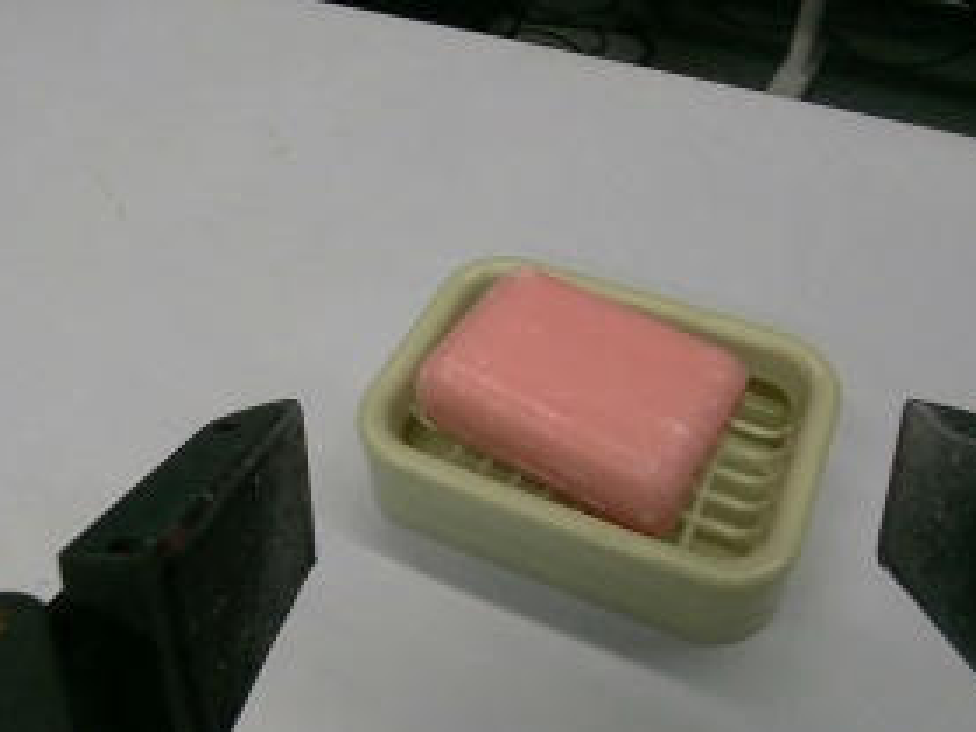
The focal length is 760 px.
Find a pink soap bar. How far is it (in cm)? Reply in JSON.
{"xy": [575, 390], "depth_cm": 19.5}
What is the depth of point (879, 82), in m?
1.504
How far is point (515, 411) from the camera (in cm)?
19.5
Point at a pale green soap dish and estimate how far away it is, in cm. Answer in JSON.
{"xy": [690, 583], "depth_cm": 18.1}
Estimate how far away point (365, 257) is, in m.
0.294
